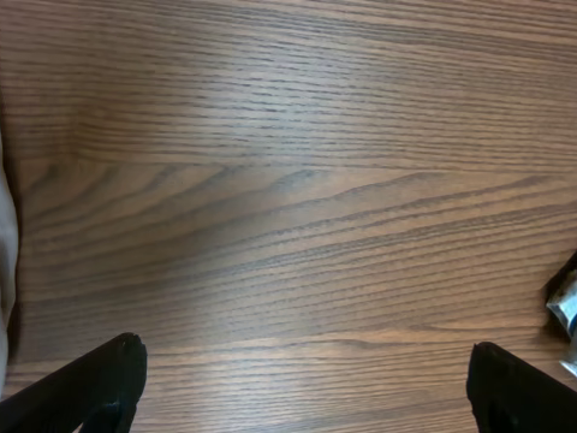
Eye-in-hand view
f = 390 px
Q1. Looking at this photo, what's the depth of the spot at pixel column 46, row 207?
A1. ~22.7 cm

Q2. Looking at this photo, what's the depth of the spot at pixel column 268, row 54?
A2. ~23.1 cm

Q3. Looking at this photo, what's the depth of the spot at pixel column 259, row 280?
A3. ~26.4 cm

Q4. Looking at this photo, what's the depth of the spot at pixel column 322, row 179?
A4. ~25.5 cm

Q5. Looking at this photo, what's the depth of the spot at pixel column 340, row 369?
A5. ~29.5 cm

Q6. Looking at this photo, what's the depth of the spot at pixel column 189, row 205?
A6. ~24.3 cm

